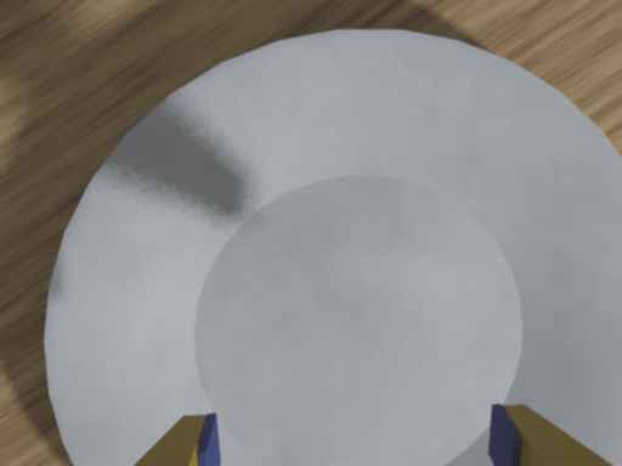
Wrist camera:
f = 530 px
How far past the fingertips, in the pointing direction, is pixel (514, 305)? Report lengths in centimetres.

6.2 centimetres

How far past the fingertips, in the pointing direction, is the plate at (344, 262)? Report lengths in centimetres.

6.2 centimetres

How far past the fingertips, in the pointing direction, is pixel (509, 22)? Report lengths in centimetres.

7.9 centimetres

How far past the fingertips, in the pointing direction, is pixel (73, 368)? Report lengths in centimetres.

4.0 centimetres

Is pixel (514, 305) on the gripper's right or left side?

Right

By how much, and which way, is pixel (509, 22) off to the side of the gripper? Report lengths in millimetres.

59 millimetres to the right

